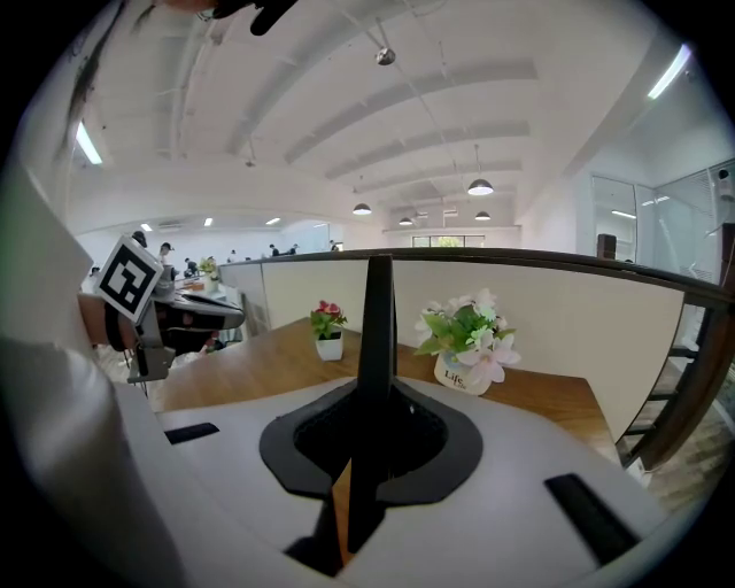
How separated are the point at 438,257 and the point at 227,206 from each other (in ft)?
15.92

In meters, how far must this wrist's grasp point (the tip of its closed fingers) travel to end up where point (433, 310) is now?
0.27

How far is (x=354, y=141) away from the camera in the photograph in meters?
3.04

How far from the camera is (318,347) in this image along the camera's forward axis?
42.5cm

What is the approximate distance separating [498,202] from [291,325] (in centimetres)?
575.3

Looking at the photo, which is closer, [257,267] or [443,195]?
[257,267]

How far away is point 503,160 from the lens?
2826 mm

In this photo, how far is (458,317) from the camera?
30.5 cm

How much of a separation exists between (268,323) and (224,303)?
108.8 cm

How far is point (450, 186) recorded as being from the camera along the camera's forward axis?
432.7 cm

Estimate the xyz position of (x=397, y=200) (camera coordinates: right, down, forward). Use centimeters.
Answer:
(76.3, -306.3, 540.2)

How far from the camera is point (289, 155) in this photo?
10.319 feet

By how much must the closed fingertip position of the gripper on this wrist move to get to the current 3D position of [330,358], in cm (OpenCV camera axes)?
(-11.4, 12.9, 33.4)

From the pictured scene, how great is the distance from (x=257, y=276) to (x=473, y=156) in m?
4.69

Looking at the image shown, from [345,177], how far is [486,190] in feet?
12.01

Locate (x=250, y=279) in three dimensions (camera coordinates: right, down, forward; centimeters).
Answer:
(-95.8, -9.1, 116.7)

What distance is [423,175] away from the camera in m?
4.07

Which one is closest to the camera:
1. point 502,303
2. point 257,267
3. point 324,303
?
point 502,303

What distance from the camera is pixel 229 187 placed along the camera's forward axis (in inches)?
114.25

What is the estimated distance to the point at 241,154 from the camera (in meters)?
2.48

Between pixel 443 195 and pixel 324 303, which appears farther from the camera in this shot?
pixel 443 195

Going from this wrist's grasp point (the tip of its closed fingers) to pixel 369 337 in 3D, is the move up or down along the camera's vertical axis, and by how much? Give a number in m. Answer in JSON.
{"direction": "up", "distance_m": 0.026}

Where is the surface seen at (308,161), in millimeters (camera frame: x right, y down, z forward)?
(-1654, -3224, 3537)

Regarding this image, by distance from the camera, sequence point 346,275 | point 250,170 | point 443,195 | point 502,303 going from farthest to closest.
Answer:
point 443,195, point 250,170, point 346,275, point 502,303

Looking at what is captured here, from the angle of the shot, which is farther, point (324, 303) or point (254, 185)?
point (254, 185)

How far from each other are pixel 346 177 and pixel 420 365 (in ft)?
17.49

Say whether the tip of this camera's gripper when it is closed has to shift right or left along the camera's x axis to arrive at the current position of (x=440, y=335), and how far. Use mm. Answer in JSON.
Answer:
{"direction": "right", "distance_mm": 123}
